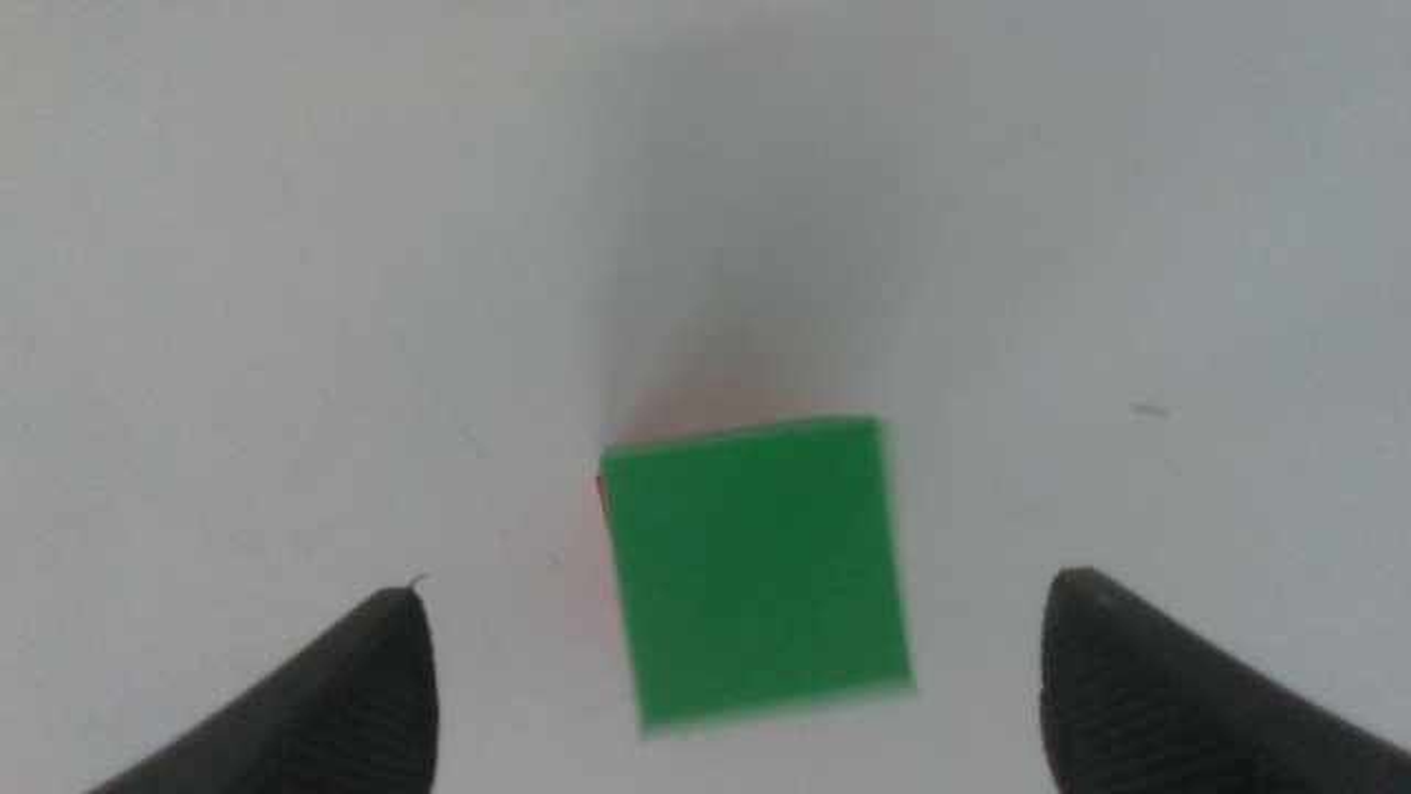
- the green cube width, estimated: 47 mm
